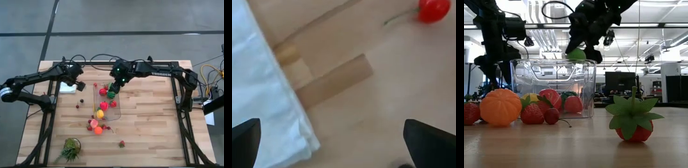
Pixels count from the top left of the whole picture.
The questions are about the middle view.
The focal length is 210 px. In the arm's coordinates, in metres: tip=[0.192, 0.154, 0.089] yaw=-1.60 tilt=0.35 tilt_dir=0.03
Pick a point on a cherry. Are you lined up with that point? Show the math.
Cherry: pixel (434, 6)
Spot straight below the gripper: (327, 111)
Error right in the picture ≈ 0.088 m
Error up in the picture ≈ 0.090 m
Picture right, in the arm's axes = (cos(yaw), sin(yaw)) = (cos(-1.60), sin(-1.60)) = (-0.029, -1.000)
Picture up, in the arm's axes = (-sin(yaw), cos(yaw)) = (1.000, -0.029)
Move = error right × picture right + error up × picture up = 0.088 × (-0.029, -1.000) + 0.090 × (1.000, -0.029) = (0.087, -0.091) m
New position = tip + move = (0.192, 0.154) + (0.087, -0.091) = (0.279, 0.063) m
Distance to move = √(0.087² + (-0.091)²) = 0.126 m
Lined up (within 0.02 m)? 0.126 ≥ 0.02, so no
